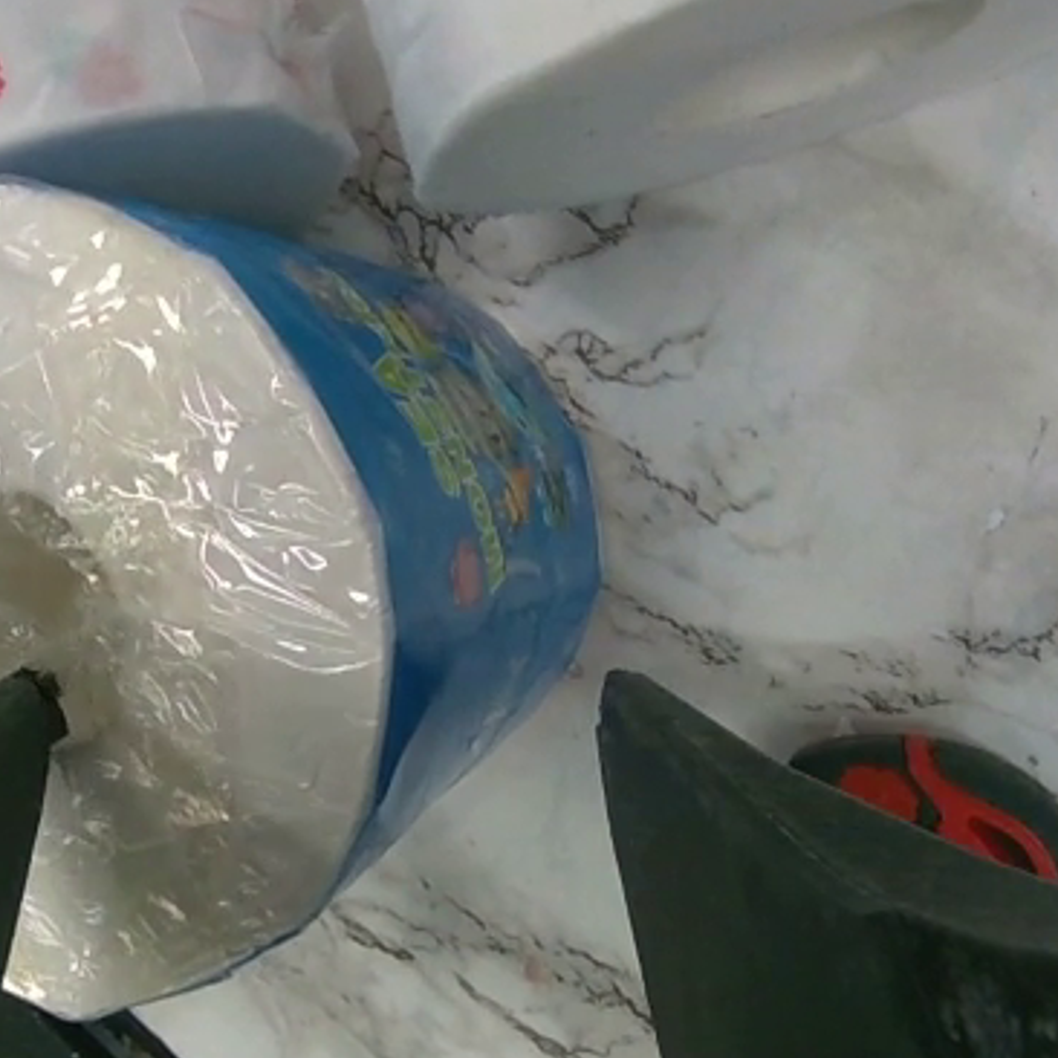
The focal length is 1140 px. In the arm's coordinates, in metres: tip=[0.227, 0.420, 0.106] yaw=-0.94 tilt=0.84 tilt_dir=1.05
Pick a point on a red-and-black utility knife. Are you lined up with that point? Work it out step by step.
Red-and-black utility knife: at (955, 790)
Spot straight below the gripper: (316, 699)
Offset right in the picture ≈ 0.080 m
Offset up in the picture ≈ -0.026 m
Picture right, in the arm's axes = (cos(yaw), sin(yaw)) = (cos(-0.94), sin(-0.94)) = (0.590, -0.808)
Picture up, in the arm's axes = (-sin(yaw), cos(yaw)) = (0.808, 0.590)
Move = offset right * picture right + offset up * picture up = 0.080 * (0.590, -0.808) + (-0.026) * (0.808, 0.590) = (0.026, -0.080) m
Target = tip + move = (0.227, 0.420) + (0.026, -0.080) = (0.253, 0.340) m
Distance to move = sqrt(0.026^2 + (-0.080)^2) = 0.084 m
Lined up (within 0.02 m)? 0.084 >= 0.02, so no
